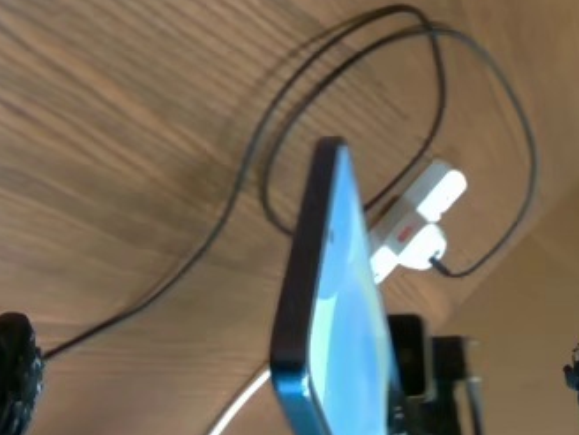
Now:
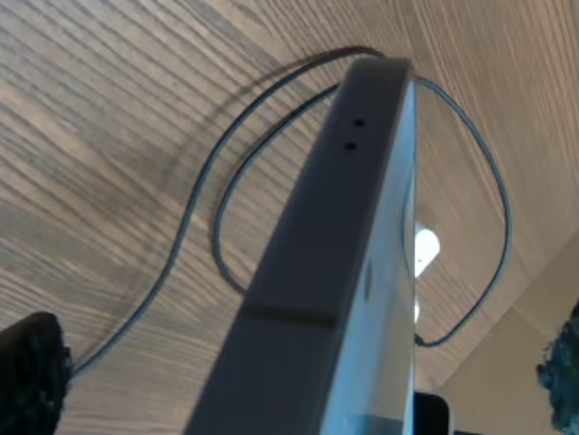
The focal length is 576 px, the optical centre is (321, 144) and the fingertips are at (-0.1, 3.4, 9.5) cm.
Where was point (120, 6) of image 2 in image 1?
out of view
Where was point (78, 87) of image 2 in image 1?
[145, 61]
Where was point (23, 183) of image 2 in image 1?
[99, 148]
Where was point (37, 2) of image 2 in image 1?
out of view
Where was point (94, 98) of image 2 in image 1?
[159, 70]
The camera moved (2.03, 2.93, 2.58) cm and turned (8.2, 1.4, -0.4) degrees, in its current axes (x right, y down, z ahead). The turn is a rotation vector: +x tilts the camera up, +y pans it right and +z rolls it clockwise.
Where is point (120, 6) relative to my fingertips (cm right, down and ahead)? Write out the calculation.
In image 1: out of view, so can't triangulate
Depth ≈ 29.4 cm
Right of the camera = (x − centre x) × depth / focal length = (120 − 321) × 29.4 / 576 = -10.3 cm
Down from the camera = (y − centre y) × depth / focal length = (6 − 144) × 29.4 / 576 = -7.0 cm
Offset = (right, down, depth) − fingertips = (-10.3, -7.0, 29.4) − (-0.1, 3.4, 9.5) = (-10.2, -10.4, 19.9) cm
If I closed now, would that point be between the fingertips? no
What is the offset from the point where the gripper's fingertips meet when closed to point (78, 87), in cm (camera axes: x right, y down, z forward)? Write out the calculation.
In image 1: (145, 61)
Lens distortion: small
Corrected for the turn = (145, 61) rotated by (-8.2, -1.4, 0.4) degrees = (132, 142)
Parallax in y = 142 − 87 = 55 px
Pixels from centre = 142 − 144 = -2 px
Depth = (focal length × move down − pixels from centre × move ahead) / parallax = (576 × 2.93 − (-2) × 2.58) / 55 = (1687.68 − (-5.16)) / 55 = 1692.84 / 55 = 30.8 cm
Right of the camera = (x − centre x) × depth / focal length = (78 − 321) × 30.8 / 576 = -13.0 cm
Down from the camera = (y − centre y) × depth / focal length = (87 − 144) × 30.8 / 576 = -3.0 cm
Offset = (right, down, depth) − fingertips = (-13.0, -3.0, 30.8) − (-0.1, 3.4, 9.5) = (-12.9, -6.4, 21.3) cm
If I closed now, would that point be between the fingertips? no
